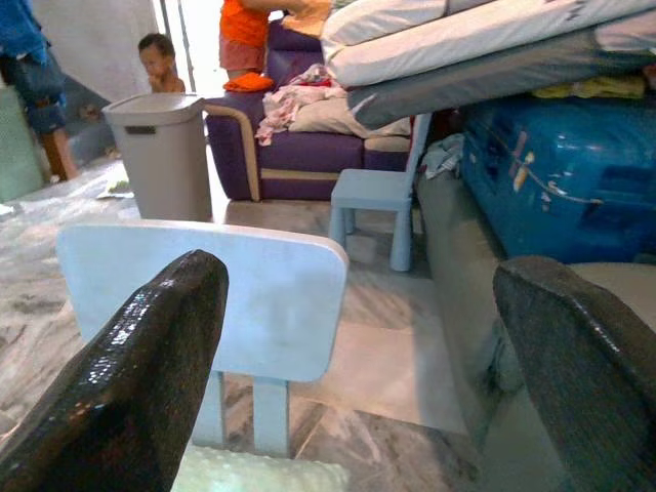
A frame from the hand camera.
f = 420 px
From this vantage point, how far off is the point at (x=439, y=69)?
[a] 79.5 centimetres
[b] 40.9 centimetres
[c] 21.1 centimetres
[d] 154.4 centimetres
a
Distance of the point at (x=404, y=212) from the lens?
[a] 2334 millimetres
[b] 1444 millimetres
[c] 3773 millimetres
b
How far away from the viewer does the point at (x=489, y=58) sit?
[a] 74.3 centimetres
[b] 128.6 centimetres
a
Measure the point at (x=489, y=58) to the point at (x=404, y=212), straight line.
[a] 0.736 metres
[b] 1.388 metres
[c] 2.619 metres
a
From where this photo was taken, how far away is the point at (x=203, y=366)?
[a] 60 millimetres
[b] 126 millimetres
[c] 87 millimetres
c
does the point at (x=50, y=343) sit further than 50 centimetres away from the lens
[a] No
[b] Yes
b
